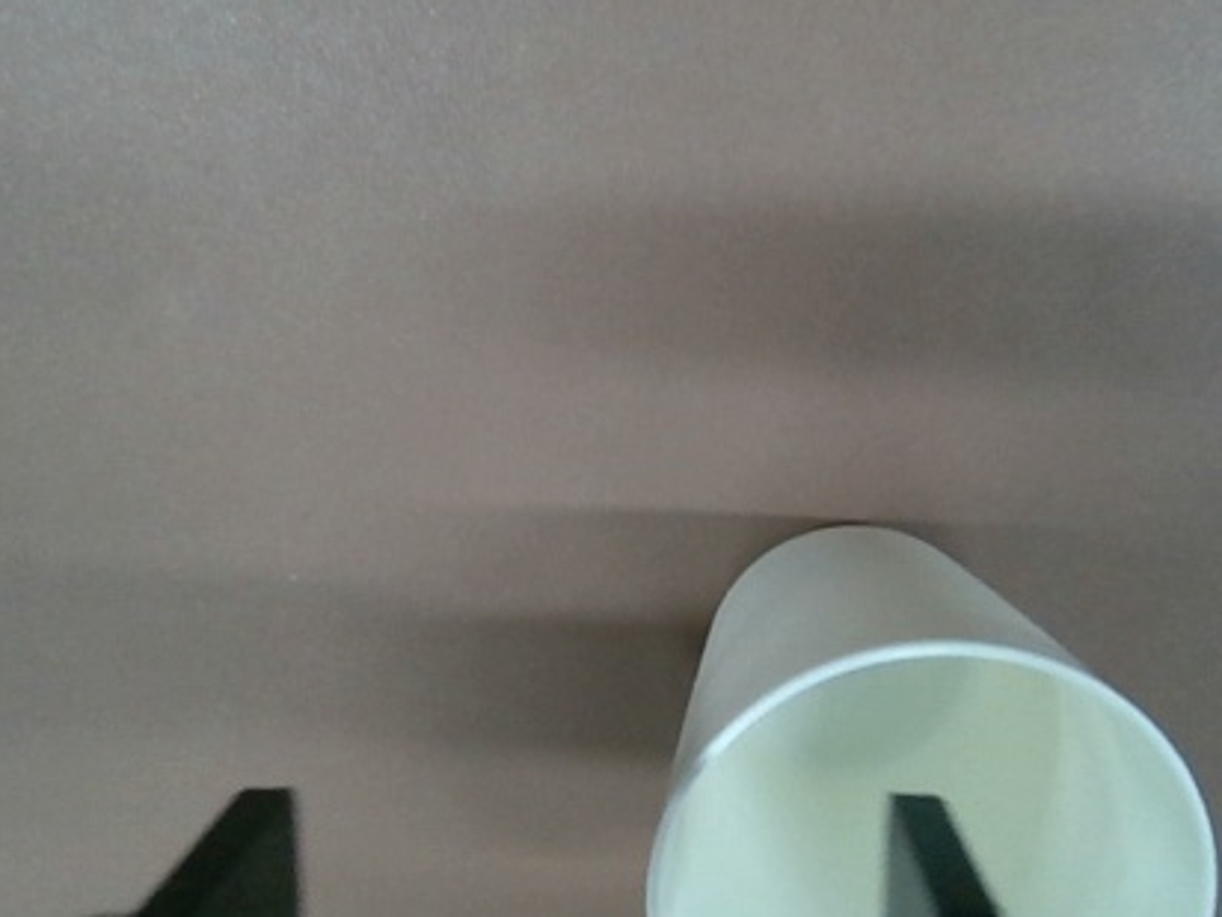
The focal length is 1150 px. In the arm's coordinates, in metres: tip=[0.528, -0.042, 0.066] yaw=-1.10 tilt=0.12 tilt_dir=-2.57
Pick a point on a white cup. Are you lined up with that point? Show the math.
White cup: pixel (793, 868)
Going straight down, the gripper lands at: (607, 665)
Offset right in the picture ≈ 0.035 m
Offset up in the picture ≈ -0.027 m
Picture right, in the arm's axes = (cos(yaw), sin(yaw)) = (cos(-1.10), sin(-1.10)) = (0.454, -0.891)
Picture up, in the arm's axes = (-sin(yaw), cos(yaw)) = (0.891, 0.454)
Move = offset right × picture right + offset up × picture up = 0.035 × (0.454, -0.891) + (-0.027) × (0.891, 0.454) = (-0.008, -0.043) m
Goal = tip + move = (0.528, -0.042) + (-0.008, -0.043) = (0.520, -0.085) m
Length of the move = √((-0.008)² + (-0.043)²) = 0.044 m
Lined up (within 0.02 m)? 0.044 ≥ 0.02, so no
